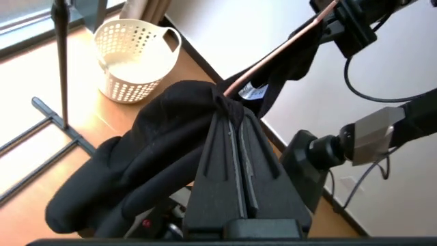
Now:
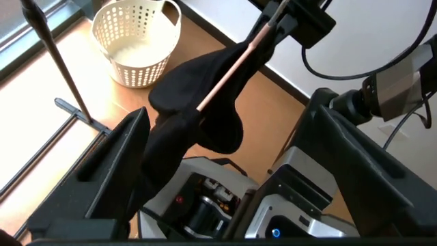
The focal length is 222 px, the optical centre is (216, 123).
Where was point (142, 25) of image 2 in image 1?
[140, 45]
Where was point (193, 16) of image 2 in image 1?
[188, 47]
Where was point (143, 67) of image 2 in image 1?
[135, 84]
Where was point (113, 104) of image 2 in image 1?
[94, 114]
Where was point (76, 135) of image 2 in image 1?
[46, 139]
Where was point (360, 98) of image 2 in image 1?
[337, 142]
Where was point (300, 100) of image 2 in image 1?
[274, 142]
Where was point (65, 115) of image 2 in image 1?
[40, 116]
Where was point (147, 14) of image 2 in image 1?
[147, 37]
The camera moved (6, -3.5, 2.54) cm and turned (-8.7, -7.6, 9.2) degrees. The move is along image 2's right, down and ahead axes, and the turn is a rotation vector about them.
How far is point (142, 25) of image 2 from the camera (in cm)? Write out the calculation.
Match in image 1: (140, 45)
Lens distortion: small
With the camera's turn undone = (140, 45) rotated by (8.7, 7.6, -9.2) degrees = (154, 20)
Shift in x = 154 - 142 = 12 px
Pixels from centre = 154 - 216 = -62 px
Depth = (focal length · move right - pixels from centre · move ahead) / shift = (222 · 6 - (-62) · 2.54) / 12 = (1332 - (-157.48)) / 12 = 1489.48 / 12 = 124.1 cm
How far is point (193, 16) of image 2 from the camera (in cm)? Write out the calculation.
Match in image 1: (188, 47)
Lens distortion: small
With the camera's turn undone = (188, 47) rotated by (8.7, 7.6, -9.2) degrees = (201, 12)
Shift in x = 201 - 193 = 8 px, too small to triangulate
Depth ≈ 149.4 cm
